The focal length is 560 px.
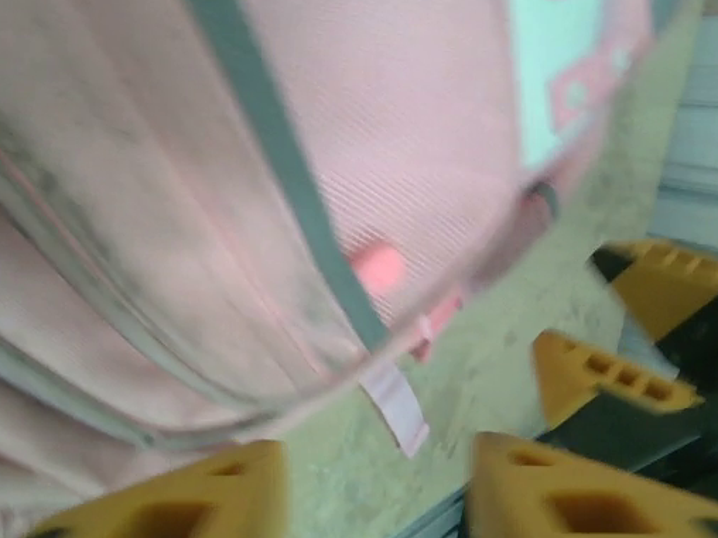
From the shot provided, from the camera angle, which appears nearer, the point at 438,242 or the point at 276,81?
the point at 276,81

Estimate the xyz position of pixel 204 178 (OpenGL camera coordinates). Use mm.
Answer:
(-33, 20, -120)

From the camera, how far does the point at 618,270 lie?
0.276m

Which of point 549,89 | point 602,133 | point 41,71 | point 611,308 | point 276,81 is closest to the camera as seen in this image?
point 41,71

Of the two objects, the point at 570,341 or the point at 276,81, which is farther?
the point at 570,341

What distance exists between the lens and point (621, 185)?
0.555m

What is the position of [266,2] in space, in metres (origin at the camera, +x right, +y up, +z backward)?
(-0.019, 0.055, -0.114)

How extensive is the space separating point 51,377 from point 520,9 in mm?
176

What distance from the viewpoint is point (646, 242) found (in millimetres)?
273

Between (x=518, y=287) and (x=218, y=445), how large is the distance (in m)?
0.304

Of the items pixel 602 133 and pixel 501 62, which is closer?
pixel 501 62

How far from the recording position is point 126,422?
0.482ft

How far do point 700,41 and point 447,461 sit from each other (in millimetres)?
593

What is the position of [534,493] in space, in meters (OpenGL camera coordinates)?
(0.022, -0.029, -0.070)

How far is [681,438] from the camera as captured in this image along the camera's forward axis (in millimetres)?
184

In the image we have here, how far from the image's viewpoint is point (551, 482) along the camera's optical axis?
73mm

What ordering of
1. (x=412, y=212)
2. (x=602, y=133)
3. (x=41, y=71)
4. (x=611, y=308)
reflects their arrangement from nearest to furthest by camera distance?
(x=41, y=71) → (x=412, y=212) → (x=602, y=133) → (x=611, y=308)

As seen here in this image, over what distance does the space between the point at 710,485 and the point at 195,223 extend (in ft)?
0.649

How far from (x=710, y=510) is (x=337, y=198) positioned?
4.15 inches

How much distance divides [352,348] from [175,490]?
0.100 metres

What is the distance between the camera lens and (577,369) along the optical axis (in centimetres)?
20.5

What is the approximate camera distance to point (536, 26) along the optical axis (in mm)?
192

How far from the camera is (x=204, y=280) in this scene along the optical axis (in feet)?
0.425
